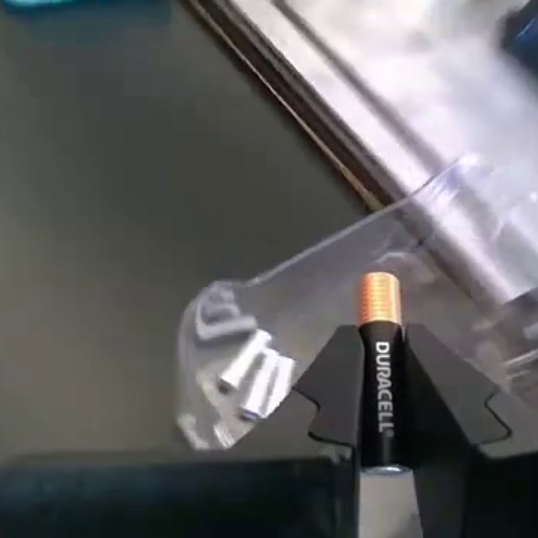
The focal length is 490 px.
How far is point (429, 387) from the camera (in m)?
0.078
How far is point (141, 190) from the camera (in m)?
0.335
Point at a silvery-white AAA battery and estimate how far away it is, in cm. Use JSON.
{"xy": [235, 374], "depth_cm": 29.7}
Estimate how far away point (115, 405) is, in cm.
26.5
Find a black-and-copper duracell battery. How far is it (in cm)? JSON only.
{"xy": [380, 305], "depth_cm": 9.7}
